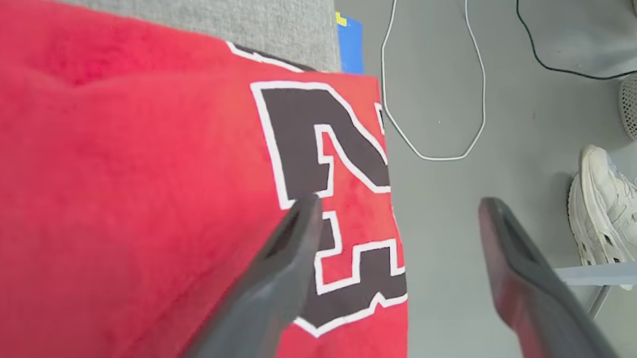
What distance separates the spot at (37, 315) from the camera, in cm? 12.0
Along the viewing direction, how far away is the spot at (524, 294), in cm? 7.3
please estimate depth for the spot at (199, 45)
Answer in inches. 6.0
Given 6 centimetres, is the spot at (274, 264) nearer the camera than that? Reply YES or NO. NO
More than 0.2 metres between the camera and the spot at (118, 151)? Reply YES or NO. NO
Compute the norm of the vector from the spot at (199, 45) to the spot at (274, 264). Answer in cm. 10.1
